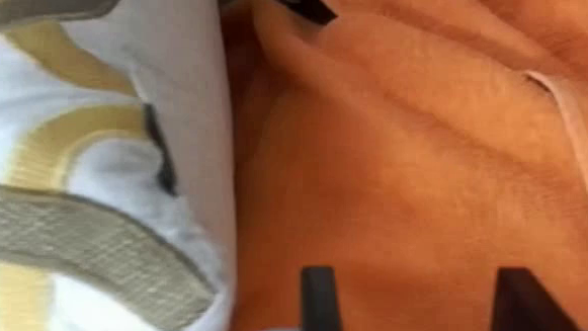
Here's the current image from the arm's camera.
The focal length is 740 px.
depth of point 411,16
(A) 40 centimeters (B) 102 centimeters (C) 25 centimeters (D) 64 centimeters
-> A
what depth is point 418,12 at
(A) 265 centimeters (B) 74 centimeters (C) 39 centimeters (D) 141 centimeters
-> C
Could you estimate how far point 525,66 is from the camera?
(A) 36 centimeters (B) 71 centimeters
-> A
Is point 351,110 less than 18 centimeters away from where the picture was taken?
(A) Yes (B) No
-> B
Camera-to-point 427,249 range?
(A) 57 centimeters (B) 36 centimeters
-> B
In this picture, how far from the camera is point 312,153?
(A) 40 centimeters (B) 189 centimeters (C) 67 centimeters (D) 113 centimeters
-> A
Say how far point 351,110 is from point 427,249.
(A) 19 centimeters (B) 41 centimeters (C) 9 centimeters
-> C
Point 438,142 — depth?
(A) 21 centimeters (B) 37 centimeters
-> B
